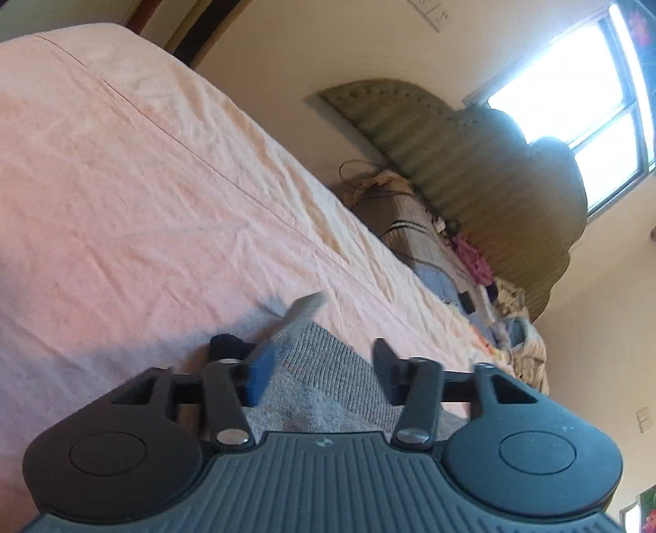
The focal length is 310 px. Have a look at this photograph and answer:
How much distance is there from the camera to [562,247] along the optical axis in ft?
4.435

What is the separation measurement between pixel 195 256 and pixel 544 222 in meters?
1.612

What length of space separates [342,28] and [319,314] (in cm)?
93.2

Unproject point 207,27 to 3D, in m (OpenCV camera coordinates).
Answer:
(-0.297, -0.636, 0.560)

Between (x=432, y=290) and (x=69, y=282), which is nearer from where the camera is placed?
(x=69, y=282)

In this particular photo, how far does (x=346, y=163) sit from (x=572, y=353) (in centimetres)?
200.0

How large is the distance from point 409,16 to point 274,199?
2.989ft

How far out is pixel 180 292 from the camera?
0.576ft

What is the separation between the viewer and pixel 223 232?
0.762 ft

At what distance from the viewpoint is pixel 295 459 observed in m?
0.054

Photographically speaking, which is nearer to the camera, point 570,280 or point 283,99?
point 283,99

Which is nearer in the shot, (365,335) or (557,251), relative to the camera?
(365,335)

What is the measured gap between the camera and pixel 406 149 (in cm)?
103.3

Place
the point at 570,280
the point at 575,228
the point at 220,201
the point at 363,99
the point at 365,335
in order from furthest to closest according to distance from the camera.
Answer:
the point at 570,280, the point at 575,228, the point at 363,99, the point at 365,335, the point at 220,201

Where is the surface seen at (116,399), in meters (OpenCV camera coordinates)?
(-0.059, 0.036, 0.068)

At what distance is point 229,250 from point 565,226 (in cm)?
172.9

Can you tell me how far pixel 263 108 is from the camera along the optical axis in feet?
3.070

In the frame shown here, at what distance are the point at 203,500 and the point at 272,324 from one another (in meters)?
0.183

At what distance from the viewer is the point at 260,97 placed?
2.962ft

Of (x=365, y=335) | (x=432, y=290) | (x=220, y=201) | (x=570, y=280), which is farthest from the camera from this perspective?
(x=570, y=280)

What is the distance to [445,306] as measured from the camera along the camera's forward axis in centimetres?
56.4

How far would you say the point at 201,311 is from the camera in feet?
0.594

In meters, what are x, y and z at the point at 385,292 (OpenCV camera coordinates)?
(0.083, 0.025, 0.398)
